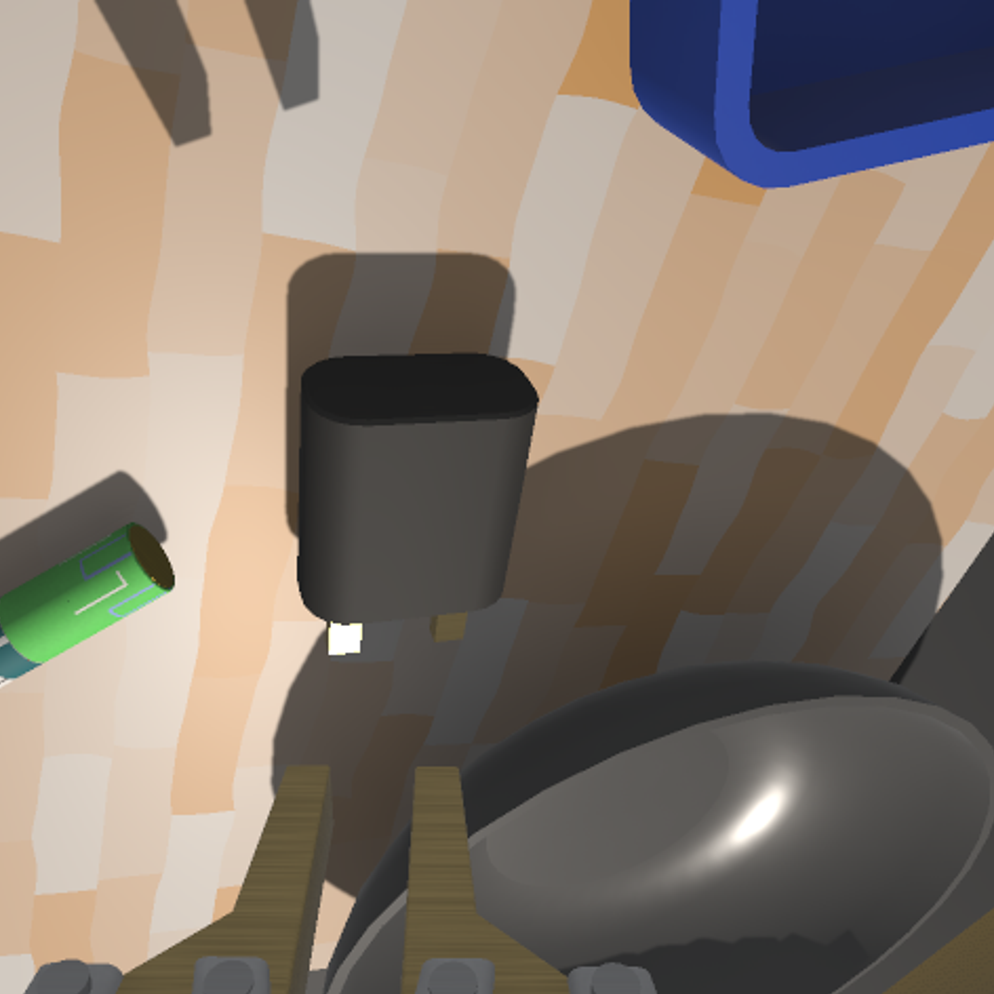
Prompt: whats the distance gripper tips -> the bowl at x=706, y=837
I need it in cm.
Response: 21.0

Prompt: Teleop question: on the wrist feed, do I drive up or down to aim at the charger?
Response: up

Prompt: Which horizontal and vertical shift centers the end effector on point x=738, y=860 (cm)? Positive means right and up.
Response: 9.8, -14.9

